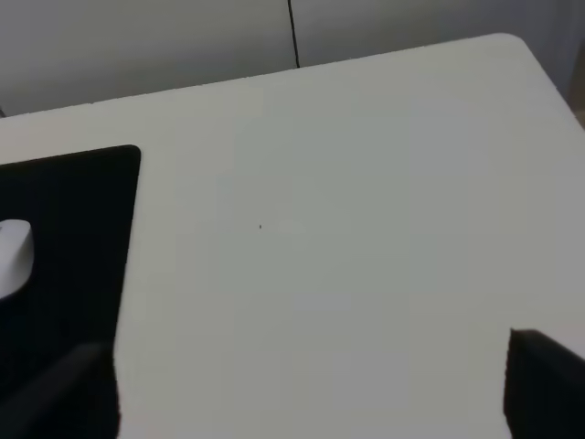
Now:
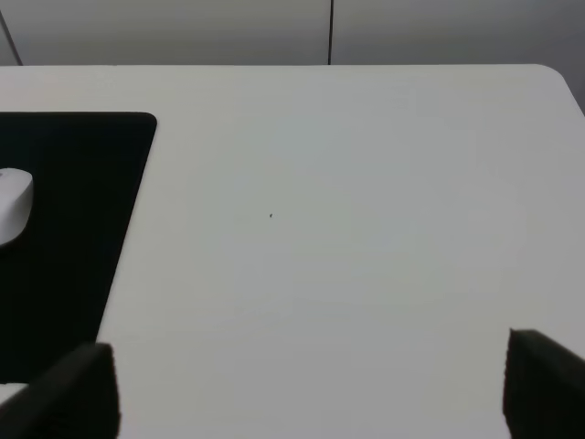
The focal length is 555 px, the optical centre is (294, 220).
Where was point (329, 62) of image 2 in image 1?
[298, 64]
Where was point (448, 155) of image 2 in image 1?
[423, 141]
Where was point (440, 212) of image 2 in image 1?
[421, 199]
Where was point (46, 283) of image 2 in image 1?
[58, 325]
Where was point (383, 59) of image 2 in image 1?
[351, 53]
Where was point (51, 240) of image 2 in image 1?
[57, 283]
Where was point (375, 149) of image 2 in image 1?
[352, 146]
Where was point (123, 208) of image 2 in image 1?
[120, 241]
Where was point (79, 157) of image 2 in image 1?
[72, 198]
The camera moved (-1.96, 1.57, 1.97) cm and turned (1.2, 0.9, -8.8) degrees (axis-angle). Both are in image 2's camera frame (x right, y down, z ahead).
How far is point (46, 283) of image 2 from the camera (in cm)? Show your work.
Match in image 1: (58, 325)
Lens distortion: small
Corrected for the turn = (58, 325) rotated by (-1.2, -0.9, 8.8) degrees = (32, 299)
Disparity in y = 299 − 283 = 16 px
Pixels from centre = 299 − 220 = 79 px
Depth = (focal length × move down − pixels from centre × move ahead) ÷ disparity = (555 × 1.57 − 79 × 1.97) ÷ 16 = (871.35 − 155.63) ÷ 16 = 715.72 ÷ 16 = 44.7 cm
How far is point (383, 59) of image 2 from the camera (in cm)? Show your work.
Match in image 1: (351, 53)
Lens distortion: small
Corrected for the turn = (351, 53) rotated by (-1.2, -0.9, 8.8) degrees = (366, 76)
Disparity in x = 366 − 383 = -17 px
Pixels from centre = 366 − 294 = 72 px
Depth = (focal length × move right − pixels from centre × move ahead) ÷ disparity = (555 × (-1.96) − 72 × 1.97) ÷ (-17) = (-1087.8 − 141.84) ÷ (-17) = -1229.64 ÷ (-17) = 72.3 cm
